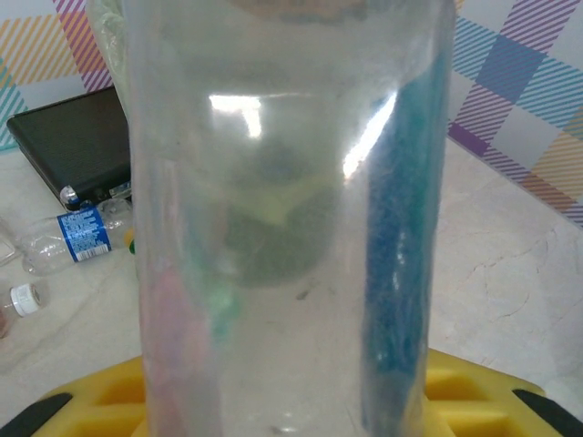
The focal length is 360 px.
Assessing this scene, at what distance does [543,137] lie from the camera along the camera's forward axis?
0.611 m

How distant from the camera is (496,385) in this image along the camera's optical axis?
0.064m

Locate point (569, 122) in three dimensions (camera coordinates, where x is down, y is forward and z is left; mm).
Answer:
(-157, 572, -458)

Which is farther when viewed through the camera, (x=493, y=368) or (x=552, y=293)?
(x=552, y=293)

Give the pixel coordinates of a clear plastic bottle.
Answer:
(283, 209)

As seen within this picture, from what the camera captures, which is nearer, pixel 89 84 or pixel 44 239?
pixel 44 239

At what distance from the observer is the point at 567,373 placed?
0.388 m

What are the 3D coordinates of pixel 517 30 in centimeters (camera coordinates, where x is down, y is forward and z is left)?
(-31.3, 58.6, -38.3)

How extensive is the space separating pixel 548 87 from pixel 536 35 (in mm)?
86

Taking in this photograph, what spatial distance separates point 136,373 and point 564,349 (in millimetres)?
499

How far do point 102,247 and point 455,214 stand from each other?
0.486 m

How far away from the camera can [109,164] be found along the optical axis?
1.472ft

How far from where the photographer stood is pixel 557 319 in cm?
43.2

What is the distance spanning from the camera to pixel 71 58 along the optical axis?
54.4 centimetres

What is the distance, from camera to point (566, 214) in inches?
24.54

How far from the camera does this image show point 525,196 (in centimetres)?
58.2

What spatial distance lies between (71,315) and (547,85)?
29.91 inches

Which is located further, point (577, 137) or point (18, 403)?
point (577, 137)
